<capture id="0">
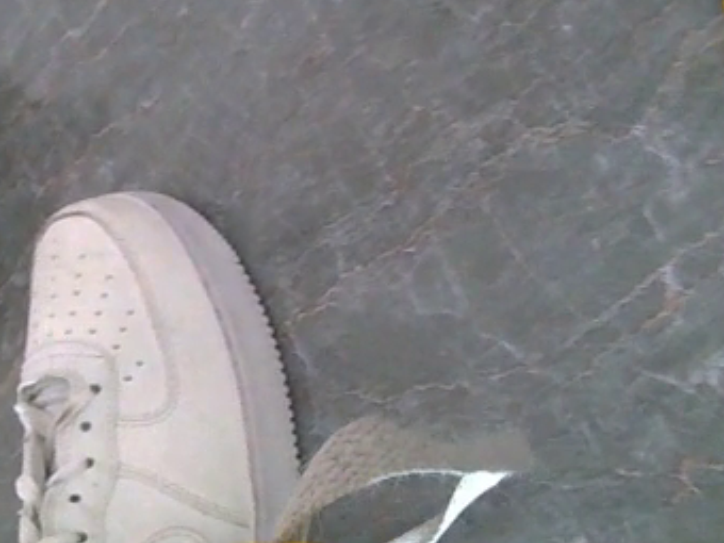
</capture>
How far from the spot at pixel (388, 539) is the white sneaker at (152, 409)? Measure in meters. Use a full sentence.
The distance from the white sneaker at (152, 409) to the spot at pixel (388, 539) is 0.095 meters.

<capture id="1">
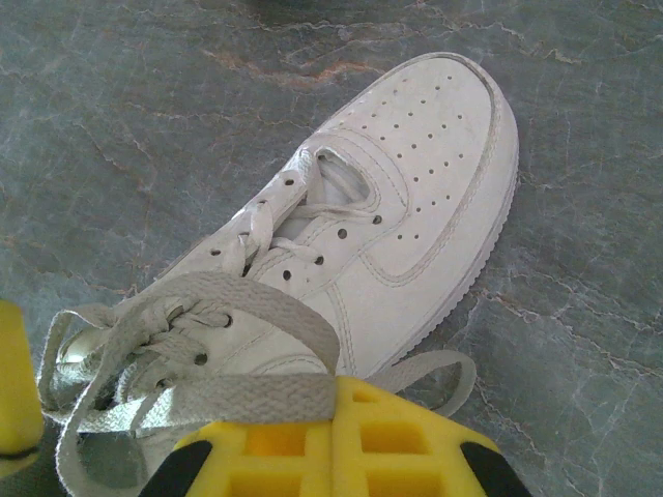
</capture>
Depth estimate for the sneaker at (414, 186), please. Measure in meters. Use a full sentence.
The distance from the camera to the sneaker at (414, 186) is 0.153 meters.

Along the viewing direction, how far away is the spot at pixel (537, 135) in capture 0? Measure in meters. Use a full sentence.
The spot at pixel (537, 135) in capture 0 has a depth from the camera of 0.280 meters.

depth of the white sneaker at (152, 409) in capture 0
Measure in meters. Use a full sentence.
The white sneaker at (152, 409) in capture 0 has a depth from the camera of 0.295 meters.

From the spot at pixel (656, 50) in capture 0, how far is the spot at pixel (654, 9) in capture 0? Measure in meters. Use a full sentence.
The distance of the spot at pixel (656, 50) in capture 0 from the spot at pixel (654, 9) in capture 0 is about 0.013 meters.

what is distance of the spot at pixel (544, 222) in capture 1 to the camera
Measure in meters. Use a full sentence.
From where the picture was taken, the spot at pixel (544, 222) in capture 1 is about 0.193 meters away.

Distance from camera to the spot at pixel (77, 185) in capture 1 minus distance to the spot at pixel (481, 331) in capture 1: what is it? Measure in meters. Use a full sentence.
The range offset of the spot at pixel (77, 185) in capture 1 beyond the spot at pixel (481, 331) in capture 1 is 0.098 meters.

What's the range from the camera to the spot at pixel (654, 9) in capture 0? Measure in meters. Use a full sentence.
The estimated depth of the spot at pixel (654, 9) in capture 0 from the camera is 0.262 meters.

